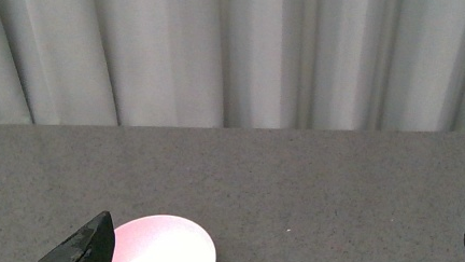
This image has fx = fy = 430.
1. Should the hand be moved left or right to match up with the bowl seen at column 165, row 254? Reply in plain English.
From the hand's current position, the bowl seen at column 165, row 254 is to the left.
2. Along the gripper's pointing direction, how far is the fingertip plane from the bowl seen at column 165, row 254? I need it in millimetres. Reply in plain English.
Depth-wise, along the approach, the bowl seen at column 165, row 254 lies in front of the fingers by 252 mm.
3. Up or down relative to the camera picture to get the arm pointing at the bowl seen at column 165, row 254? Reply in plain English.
In the wrist camera frame, the gripper points at the bowl seen at column 165, row 254 by going down.
